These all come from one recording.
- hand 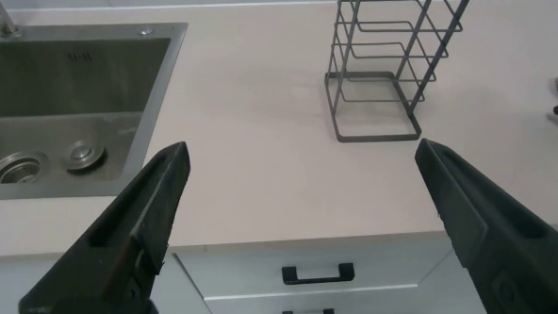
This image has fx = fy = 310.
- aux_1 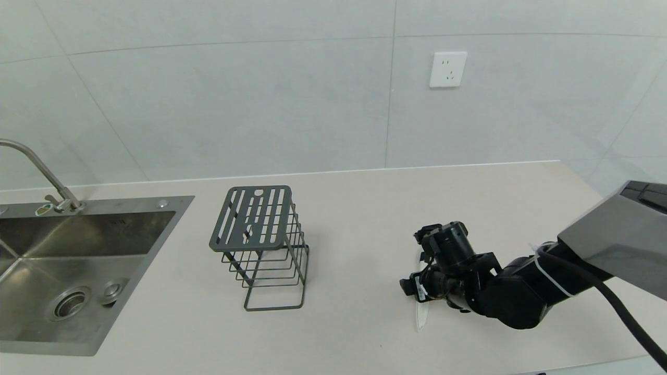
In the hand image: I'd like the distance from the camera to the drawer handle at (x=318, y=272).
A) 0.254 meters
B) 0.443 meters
B
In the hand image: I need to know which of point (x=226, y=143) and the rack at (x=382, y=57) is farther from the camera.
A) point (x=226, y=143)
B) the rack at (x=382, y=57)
B
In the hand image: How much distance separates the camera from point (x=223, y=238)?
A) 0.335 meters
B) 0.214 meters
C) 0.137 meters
A
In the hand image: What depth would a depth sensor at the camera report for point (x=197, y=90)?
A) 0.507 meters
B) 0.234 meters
A
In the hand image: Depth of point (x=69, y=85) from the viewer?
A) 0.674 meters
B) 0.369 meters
A
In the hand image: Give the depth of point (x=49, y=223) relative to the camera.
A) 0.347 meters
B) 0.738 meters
A
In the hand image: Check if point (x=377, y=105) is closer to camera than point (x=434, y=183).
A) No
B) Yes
A
